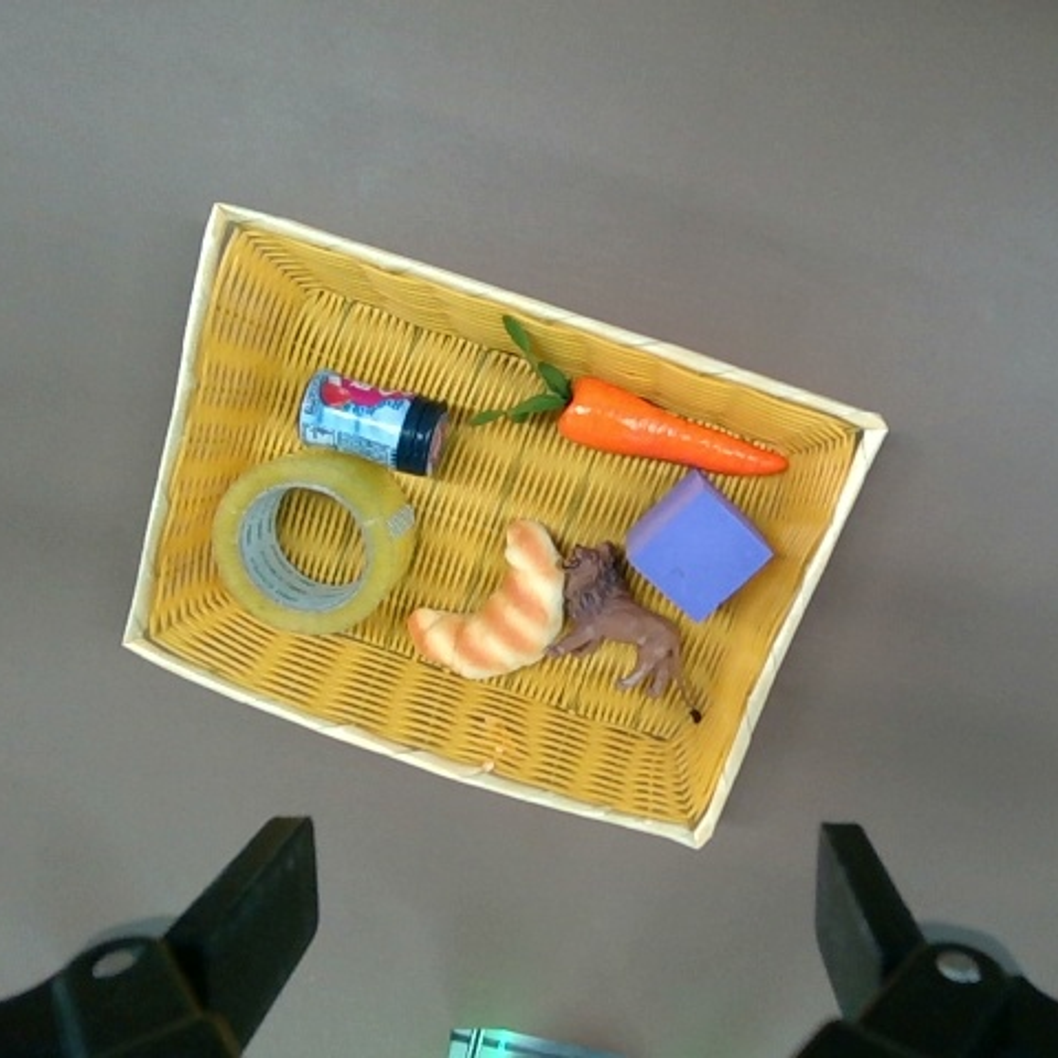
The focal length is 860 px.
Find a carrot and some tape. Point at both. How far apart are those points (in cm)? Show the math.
Carrot: at (605, 417), depth ≈ 50.9 cm
Tape: at (261, 574), depth ≈ 53.4 cm
Difference across the image ≈ 23.7 cm
Depth difference = 53.4 − 50.9 = 2.5 cm
Straight-line distance = √(difference across the image² + depth difference²) = √(23.7² + 2.5²) = 23.8 cm
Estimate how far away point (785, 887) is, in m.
0.62
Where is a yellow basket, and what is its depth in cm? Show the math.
Position in the image: (296, 298)
Edge pixels: (169, 431), (790, 638)
Span in the image = √((790 − 169)² + (638 − 431)²) = 655 px
True span ≈ 38.1 cm
Depth = focal length × true span ÷ span in the image = 860 × 38.1 ÷ 655 = 50.0 cm
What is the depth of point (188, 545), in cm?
53.5
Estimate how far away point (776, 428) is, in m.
0.52
